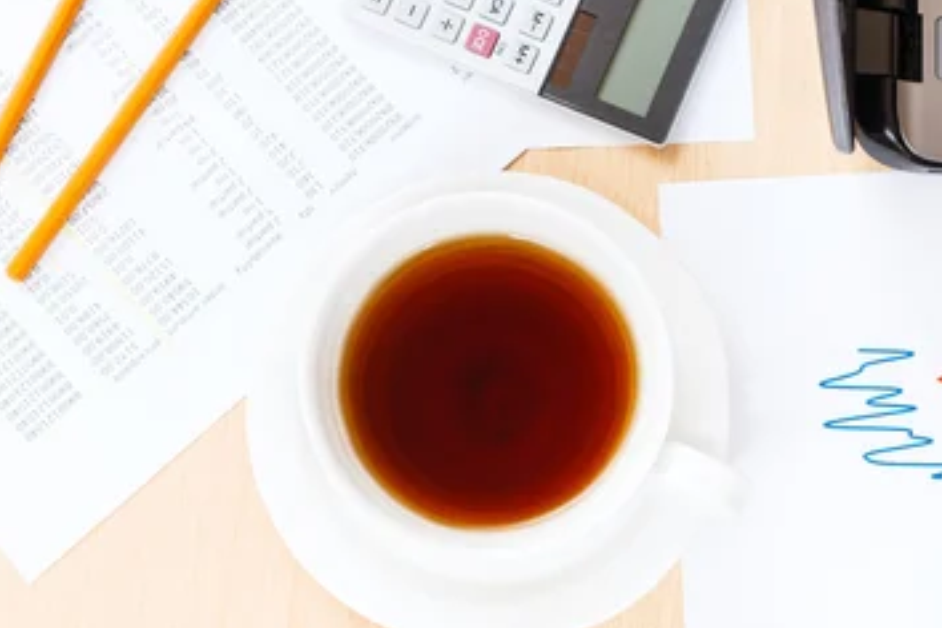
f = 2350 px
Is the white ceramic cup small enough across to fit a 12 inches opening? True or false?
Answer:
True.
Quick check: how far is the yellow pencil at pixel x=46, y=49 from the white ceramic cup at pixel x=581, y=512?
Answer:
Around 10.1 inches.
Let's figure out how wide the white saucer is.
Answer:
Around 6.3 inches.
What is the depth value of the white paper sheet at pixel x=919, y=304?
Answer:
Around 33.0 inches.
